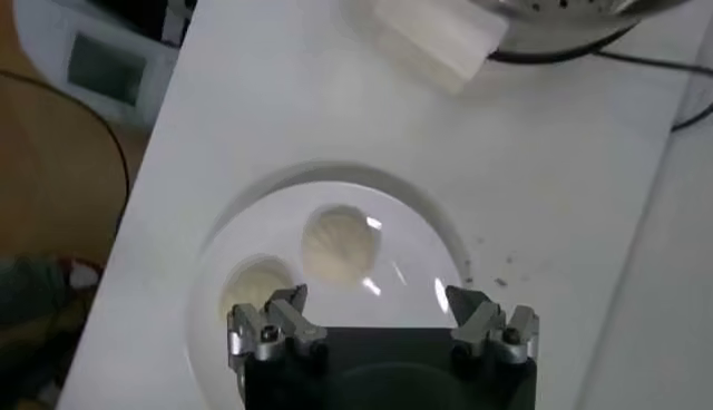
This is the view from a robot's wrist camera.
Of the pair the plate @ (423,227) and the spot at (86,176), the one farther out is the spot at (86,176).
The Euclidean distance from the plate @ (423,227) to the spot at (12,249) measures 129.1 centimetres.
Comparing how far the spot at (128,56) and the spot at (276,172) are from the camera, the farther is the spot at (128,56).
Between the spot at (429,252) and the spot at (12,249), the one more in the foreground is the spot at (429,252).
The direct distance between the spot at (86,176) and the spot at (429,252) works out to 113.1 centimetres.
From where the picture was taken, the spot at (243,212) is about 39.2 centimetres away.
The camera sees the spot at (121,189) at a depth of 109.1 centimetres.
